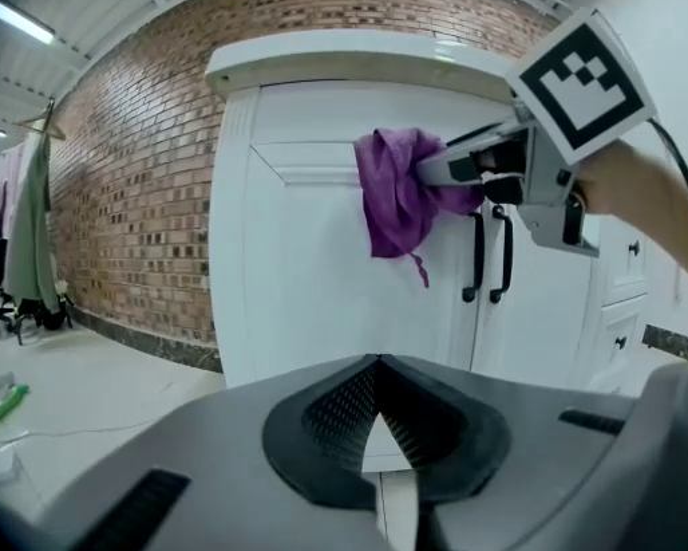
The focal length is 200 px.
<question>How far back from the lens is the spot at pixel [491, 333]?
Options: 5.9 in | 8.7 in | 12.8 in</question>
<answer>8.7 in</answer>
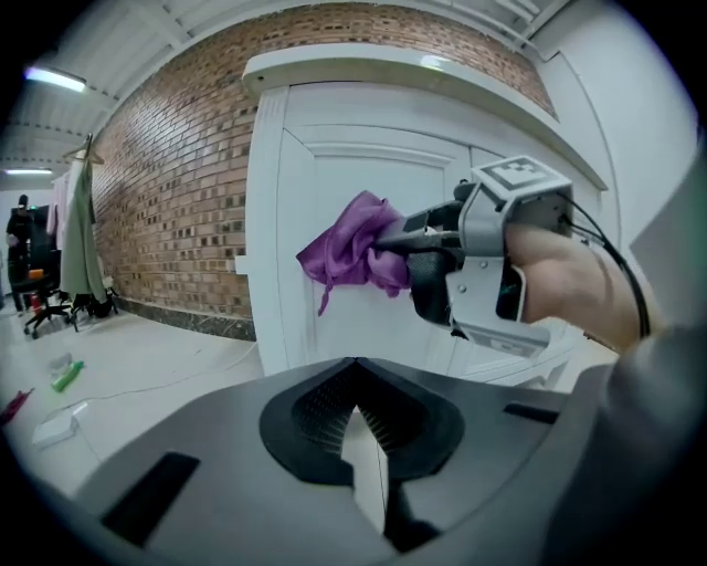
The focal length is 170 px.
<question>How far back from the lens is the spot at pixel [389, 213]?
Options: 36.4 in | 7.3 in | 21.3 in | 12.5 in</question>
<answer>7.3 in</answer>
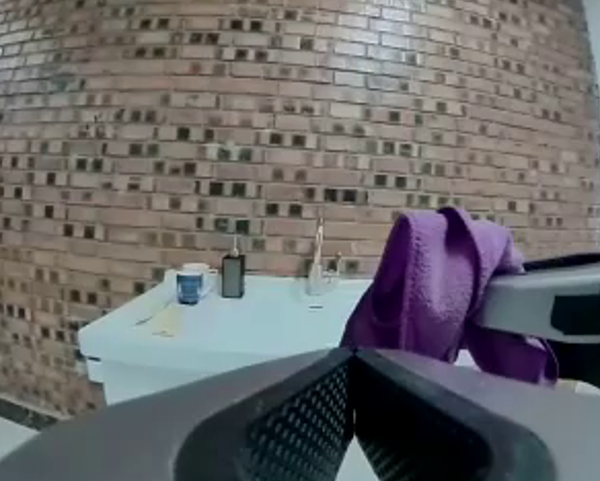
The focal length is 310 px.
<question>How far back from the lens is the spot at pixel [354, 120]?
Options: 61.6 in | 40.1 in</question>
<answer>40.1 in</answer>
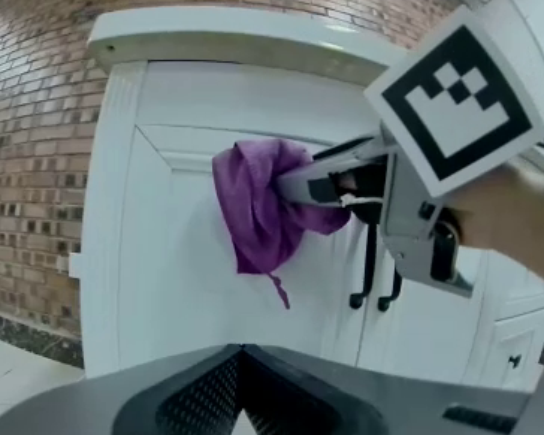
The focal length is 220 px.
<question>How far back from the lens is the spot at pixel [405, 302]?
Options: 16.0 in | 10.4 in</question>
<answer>10.4 in</answer>
